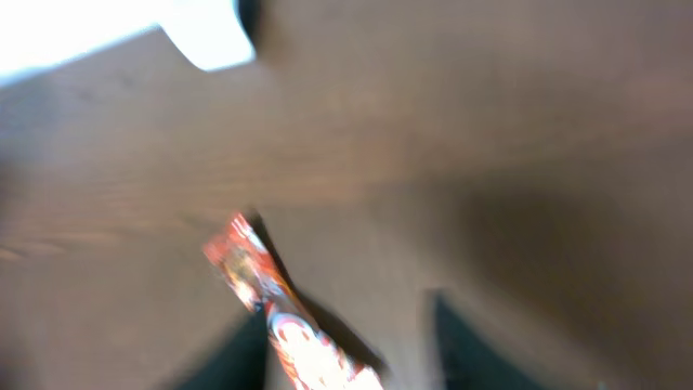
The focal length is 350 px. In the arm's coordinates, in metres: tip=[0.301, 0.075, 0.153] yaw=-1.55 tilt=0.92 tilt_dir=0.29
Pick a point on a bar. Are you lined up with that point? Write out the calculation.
Bar: at (284, 314)
Going straight down, the gripper lands at: (425, 345)
Gap right in the picture ≈ -0.106 m
Gap up in the picture ≈ 0.022 m
Picture right, in the arm's axes = (cos(yaw), sin(yaw)) = (cos(-1.55), sin(-1.55)) = (0.021, -1.000)
Picture up, in the arm's axes = (-sin(yaw), cos(yaw)) = (1.000, 0.021)
Move = gap right · picture right + gap up · picture up = -0.106 · (0.021, -1.000) + 0.022 · (1.000, 0.021) = (0.020, 0.106) m
New position = tip + move = (0.301, 0.075) + (0.020, 0.106) = (0.321, 0.181) m
Length of the move = √(0.020² + 0.106²) = 0.108 m
Lined up (within 0.02 m)? 0.108 ≥ 0.02, so no
